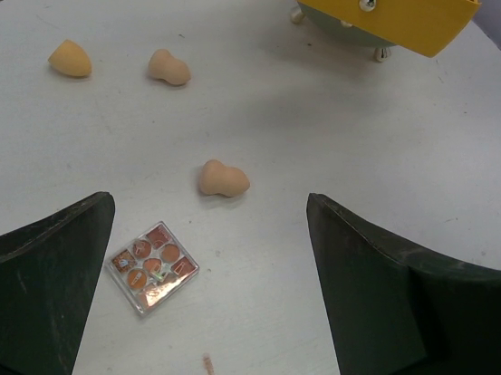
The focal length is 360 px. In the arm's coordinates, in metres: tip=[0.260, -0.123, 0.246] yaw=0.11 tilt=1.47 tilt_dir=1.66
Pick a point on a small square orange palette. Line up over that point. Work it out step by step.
Small square orange palette: pixel (152, 266)
Where the gripper would land: (170, 308)
Offset right in the picture ≈ -0.022 m
Offset up in the picture ≈ 0.039 m
Picture right, in the arm's axes = (cos(yaw), sin(yaw)) = (cos(0.11), sin(0.11)) = (0.994, 0.110)
Picture up, in the arm's axes = (-sin(yaw), cos(yaw)) = (-0.110, 0.994)
Move = offset right × picture right + offset up × picture up = -0.022 × (0.994, 0.110) + 0.039 × (-0.110, 0.994) = (-0.026, 0.036) m
New position = tip + move = (0.260, -0.123) + (-0.026, 0.036) = (0.234, -0.087) m
Length of the move = √((-0.026)² + 0.036²) = 0.044 m
Lined up before the move (within 0.02 m)? 0.044 ≥ 0.02, so no
